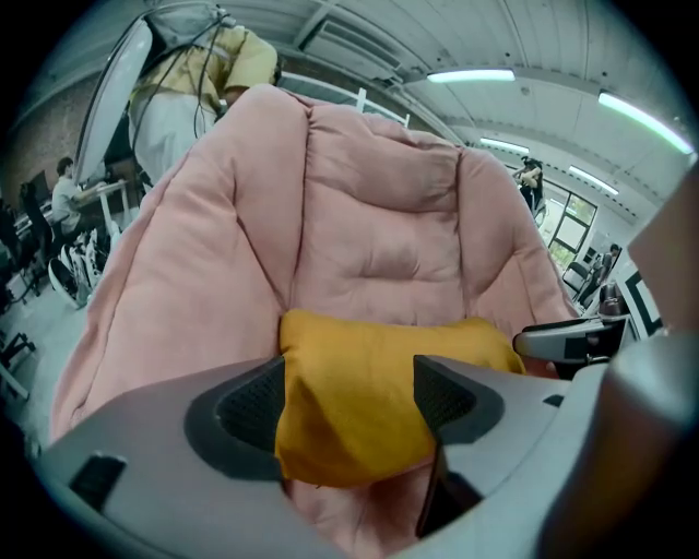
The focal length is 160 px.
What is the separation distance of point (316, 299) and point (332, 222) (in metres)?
0.129

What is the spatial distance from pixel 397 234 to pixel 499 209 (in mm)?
243

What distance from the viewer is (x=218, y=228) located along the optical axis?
0.122m

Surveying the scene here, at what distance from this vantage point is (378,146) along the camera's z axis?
0.254 metres

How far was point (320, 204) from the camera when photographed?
0.261m

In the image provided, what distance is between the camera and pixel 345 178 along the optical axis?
264mm

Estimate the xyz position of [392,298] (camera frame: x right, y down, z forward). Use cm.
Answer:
(7.3, 4.2, 30.4)

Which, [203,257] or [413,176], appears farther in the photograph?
[413,176]

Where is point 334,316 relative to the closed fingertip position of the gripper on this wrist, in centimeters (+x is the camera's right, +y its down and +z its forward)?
(-3.8, 1.1, 14.8)

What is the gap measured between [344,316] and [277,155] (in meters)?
0.258

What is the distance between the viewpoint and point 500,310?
0.257 metres

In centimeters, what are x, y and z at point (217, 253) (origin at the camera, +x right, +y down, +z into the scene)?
(-11.5, -1.9, 11.6)

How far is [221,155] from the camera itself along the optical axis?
12.4 centimetres

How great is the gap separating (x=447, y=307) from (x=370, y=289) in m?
0.163

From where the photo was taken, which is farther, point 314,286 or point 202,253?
point 314,286

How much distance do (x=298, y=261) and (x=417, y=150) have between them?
1.040 feet

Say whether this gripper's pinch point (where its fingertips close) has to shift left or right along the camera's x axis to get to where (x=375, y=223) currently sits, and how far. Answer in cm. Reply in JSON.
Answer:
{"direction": "right", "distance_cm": 3.1}

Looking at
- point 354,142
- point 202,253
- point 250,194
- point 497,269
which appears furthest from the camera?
point 497,269

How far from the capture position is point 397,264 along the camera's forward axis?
0.310m

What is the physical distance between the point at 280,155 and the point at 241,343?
233mm

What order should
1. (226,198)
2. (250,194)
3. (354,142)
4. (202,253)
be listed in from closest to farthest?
(202,253), (226,198), (250,194), (354,142)

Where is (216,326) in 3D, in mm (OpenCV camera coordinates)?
(-103, 39, 101)

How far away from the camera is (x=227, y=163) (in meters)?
0.130

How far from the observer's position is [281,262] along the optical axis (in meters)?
0.214

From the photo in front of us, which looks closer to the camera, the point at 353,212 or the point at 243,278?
the point at 243,278

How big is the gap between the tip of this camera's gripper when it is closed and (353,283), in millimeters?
178

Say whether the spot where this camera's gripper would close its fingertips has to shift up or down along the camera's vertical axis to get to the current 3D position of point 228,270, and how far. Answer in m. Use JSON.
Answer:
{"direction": "up", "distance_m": 0.058}
